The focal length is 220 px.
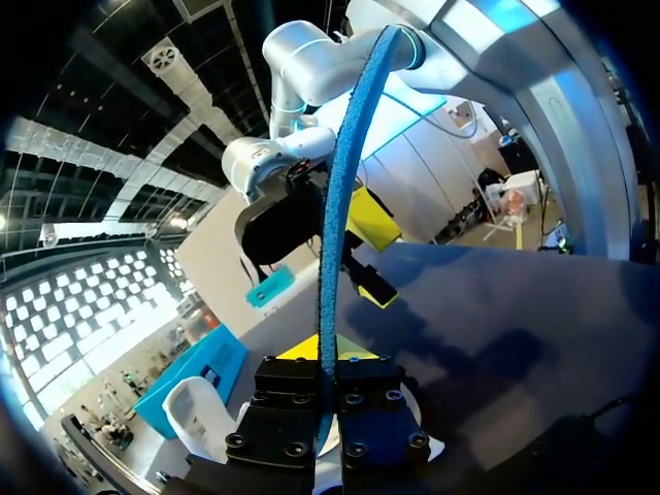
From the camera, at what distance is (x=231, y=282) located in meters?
2.379

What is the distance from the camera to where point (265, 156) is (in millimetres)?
256

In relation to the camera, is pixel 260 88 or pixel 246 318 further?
pixel 260 88

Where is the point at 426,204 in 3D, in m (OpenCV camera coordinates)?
(1.086, -0.532, 2.209)

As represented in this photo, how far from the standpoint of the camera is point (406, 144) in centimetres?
207.1

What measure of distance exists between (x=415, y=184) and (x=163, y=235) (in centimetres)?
725.5

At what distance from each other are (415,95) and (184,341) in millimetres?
6567

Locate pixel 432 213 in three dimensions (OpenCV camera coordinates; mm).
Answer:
(1171, -436, 2233)

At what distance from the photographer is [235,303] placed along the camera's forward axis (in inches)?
95.91

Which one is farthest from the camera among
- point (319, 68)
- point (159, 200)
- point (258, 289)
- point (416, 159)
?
point (159, 200)

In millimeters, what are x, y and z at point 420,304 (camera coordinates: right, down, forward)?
(148, 84, 323)

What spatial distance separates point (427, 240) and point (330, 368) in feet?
7.884

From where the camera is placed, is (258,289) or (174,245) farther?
(174,245)

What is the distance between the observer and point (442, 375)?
0.583 ft

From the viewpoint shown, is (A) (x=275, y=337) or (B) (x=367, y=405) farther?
(A) (x=275, y=337)

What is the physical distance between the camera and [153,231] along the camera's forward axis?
522.3 cm

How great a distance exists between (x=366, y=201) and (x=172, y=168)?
5990 mm

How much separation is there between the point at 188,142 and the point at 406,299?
5801mm

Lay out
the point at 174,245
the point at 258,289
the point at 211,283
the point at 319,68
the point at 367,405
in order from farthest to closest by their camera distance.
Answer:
the point at 174,245, the point at 211,283, the point at 258,289, the point at 319,68, the point at 367,405

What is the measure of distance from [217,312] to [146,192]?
171.91 inches

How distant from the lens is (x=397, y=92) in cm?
137.3

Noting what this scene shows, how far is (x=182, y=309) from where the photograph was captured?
362.9cm

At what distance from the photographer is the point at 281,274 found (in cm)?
168.3
